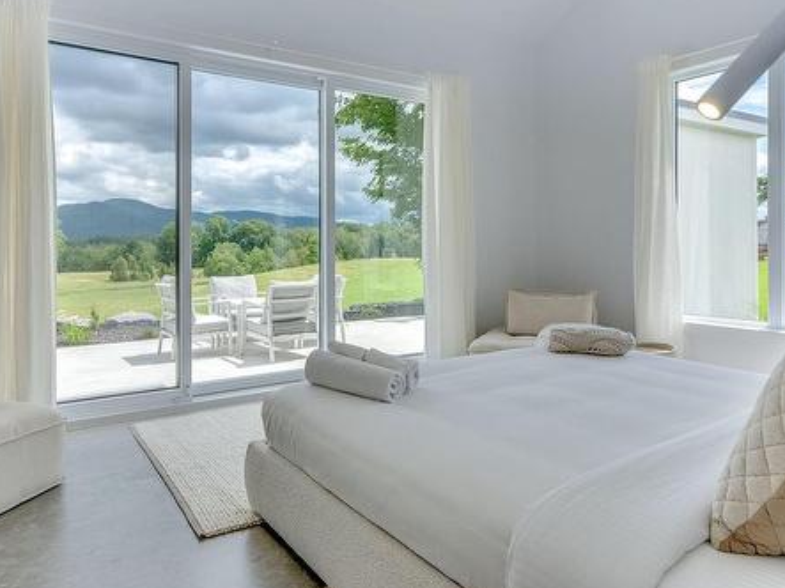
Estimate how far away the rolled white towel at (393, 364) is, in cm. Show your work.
Edge pixels: (367, 349), (414, 387)
True size: about 21.1 cm
Apparent size = sqrt((414 - 367)^2 + (387 - 349)^2) = 60 px
Focal length: about 590 px
Depth = focal length * true size / apparent size = 590 * 21.1 / 60 = 207.5 cm
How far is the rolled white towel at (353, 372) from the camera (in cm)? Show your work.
Edge pixels: (304, 363), (403, 390)
True size: about 34.7 cm
Apparent size = sqrt((403 - 304)^2 + (390 - 363)^2) = 103 px
Depth = focal length * true size / apparent size = 590 * 34.7 / 103 = 198.8 cm
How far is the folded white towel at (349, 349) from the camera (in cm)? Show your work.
Edge pixels: (328, 345), (365, 354)
True size: about 14.2 cm
Apparent size = sqrt((365 - 328)^2 + (354 - 345)^2) = 38 px
Depth = focal length * true size / apparent size = 590 * 14.2 / 38 = 220.5 cm
